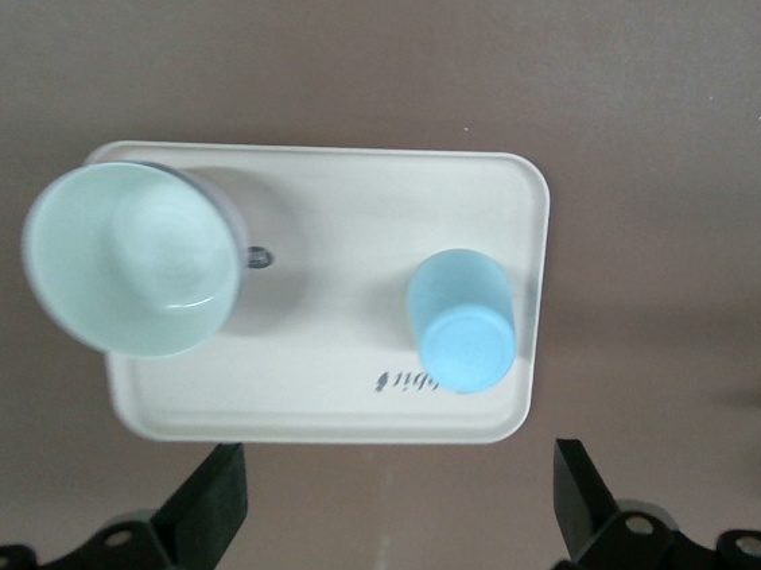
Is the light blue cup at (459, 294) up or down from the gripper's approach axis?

up

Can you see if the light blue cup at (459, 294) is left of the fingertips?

No.

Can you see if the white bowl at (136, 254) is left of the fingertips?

Yes.

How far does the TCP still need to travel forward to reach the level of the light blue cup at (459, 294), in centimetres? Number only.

13.9

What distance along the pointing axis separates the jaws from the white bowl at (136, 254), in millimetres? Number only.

179

